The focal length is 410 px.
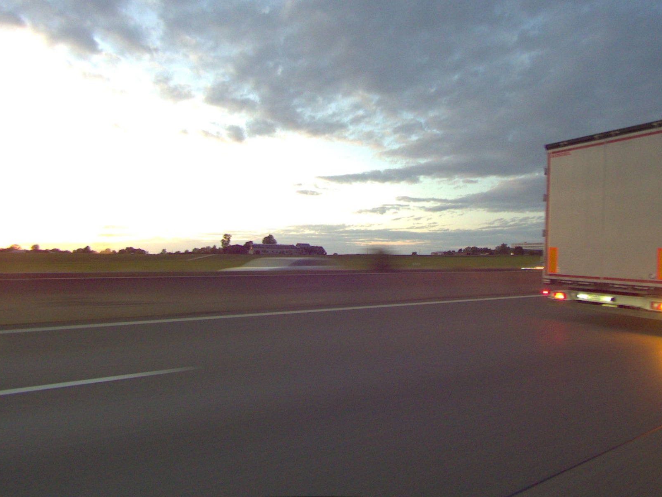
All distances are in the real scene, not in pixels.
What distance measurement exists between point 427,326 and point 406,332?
2.79ft

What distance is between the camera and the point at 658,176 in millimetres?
6935

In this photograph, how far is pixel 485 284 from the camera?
14.9m

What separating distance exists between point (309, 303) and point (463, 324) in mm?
4039

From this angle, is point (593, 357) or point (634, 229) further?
point (634, 229)

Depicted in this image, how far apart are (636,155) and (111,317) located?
33.3ft

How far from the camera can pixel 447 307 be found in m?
11.0

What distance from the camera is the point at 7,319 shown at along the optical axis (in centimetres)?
732

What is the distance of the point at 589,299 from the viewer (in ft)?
33.0

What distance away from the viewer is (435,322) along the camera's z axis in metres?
8.78

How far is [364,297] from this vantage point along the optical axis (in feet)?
38.8

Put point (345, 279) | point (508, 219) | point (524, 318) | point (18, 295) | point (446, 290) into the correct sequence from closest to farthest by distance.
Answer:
point (18, 295)
point (508, 219)
point (524, 318)
point (345, 279)
point (446, 290)

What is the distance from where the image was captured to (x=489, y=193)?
911 cm

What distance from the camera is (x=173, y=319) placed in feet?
27.2

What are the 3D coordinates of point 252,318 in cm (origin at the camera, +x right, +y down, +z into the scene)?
(-167, 144, 861)

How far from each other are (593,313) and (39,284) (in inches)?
490

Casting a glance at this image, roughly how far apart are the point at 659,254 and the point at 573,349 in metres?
2.48

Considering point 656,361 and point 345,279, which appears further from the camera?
point 345,279

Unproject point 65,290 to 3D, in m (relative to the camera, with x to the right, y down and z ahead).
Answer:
(-5.33, 0.81, 7.98)

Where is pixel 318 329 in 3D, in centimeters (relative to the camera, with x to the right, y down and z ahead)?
(-24, 147, 772)

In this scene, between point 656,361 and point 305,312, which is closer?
point 656,361

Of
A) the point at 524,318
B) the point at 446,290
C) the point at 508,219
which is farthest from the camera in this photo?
the point at 446,290

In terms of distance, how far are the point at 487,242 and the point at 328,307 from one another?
164 inches
